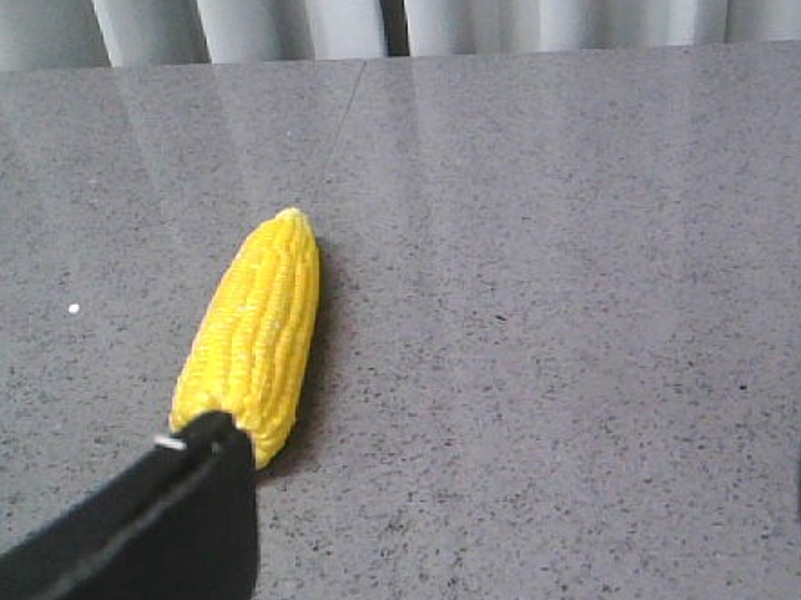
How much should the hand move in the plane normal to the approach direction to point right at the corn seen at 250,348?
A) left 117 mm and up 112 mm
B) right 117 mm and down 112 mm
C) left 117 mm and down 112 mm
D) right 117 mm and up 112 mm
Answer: C
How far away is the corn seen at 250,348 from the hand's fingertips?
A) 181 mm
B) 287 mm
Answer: B
